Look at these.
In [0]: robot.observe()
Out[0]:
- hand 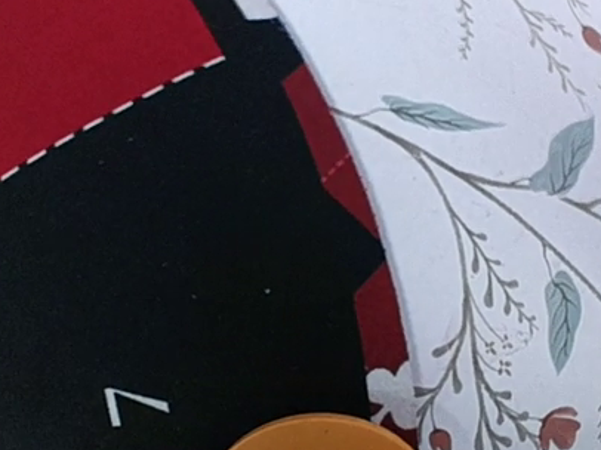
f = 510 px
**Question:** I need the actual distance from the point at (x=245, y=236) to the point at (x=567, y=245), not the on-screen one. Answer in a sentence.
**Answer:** I'd say 7.4 centimetres.

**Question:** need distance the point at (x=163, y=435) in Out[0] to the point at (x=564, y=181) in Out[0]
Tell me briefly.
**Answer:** About 10.8 centimetres.

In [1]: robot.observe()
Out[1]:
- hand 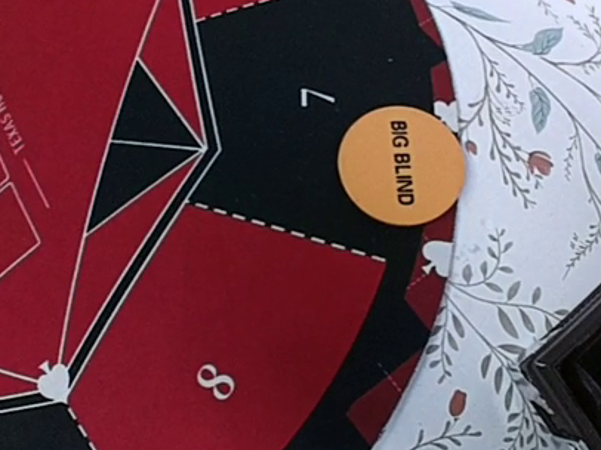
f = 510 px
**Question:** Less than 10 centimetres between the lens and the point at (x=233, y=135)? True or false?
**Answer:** False.

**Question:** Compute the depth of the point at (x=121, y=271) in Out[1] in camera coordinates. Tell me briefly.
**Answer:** 18.2 centimetres or so.

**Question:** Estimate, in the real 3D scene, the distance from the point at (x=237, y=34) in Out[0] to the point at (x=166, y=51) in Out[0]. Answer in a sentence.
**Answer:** The distance is about 1.7 centimetres.

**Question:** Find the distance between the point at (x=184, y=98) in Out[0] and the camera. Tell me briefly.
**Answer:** Approximately 10.7 centimetres.

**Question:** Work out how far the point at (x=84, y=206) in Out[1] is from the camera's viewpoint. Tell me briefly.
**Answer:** 19.0 centimetres or so.

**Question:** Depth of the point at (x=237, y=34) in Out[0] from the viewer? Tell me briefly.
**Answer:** Approximately 11.0 centimetres.

